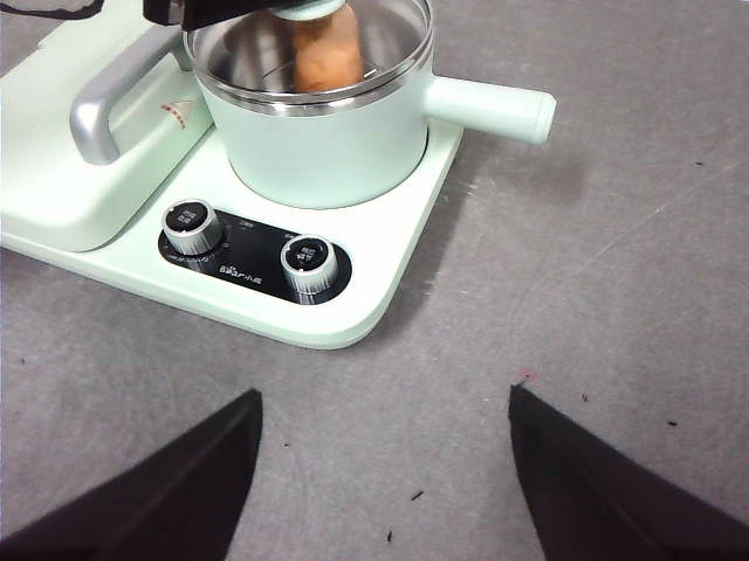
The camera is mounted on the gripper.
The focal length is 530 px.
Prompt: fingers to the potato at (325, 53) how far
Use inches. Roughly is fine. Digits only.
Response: 11

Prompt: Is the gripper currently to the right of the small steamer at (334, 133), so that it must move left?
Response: Yep

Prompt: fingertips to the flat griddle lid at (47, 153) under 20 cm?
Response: Nope

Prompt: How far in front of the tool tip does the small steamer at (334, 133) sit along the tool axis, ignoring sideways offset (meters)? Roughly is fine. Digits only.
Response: 0.22

